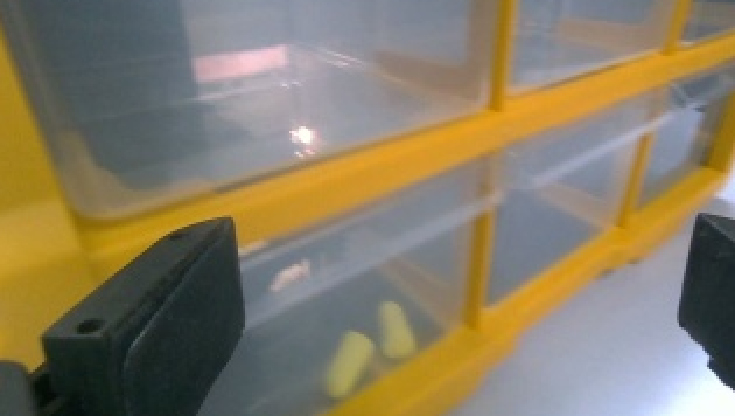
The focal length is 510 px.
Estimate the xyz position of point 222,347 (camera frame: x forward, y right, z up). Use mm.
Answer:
(85, -24, -23)

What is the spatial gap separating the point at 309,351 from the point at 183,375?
0.086m

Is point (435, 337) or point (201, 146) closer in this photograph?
point (201, 146)

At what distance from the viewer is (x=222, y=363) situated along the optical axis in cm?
8.5

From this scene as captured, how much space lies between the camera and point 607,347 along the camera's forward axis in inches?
8.92

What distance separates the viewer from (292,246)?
0.128 metres

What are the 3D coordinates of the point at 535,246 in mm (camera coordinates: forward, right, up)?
(226, 77, -18)

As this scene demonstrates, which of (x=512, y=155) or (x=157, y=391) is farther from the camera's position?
(x=512, y=155)

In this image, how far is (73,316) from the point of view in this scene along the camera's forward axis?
2.50 inches

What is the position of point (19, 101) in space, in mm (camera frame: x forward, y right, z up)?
(79, -52, 16)

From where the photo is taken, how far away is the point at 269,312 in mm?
115

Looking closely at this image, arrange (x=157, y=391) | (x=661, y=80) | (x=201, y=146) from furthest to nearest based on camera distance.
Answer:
(x=661, y=80)
(x=201, y=146)
(x=157, y=391)

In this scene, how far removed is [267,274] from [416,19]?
0.075m

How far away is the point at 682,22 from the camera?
0.216 m

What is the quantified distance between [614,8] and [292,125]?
0.144 metres

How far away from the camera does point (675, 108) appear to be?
0.229 m

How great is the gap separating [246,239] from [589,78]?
149 mm

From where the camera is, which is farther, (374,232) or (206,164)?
(374,232)

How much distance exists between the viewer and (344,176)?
127 mm

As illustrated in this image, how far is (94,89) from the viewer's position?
0.094 metres

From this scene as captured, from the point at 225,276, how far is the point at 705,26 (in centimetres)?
26.0

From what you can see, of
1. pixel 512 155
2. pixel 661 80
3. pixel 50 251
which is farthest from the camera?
pixel 661 80
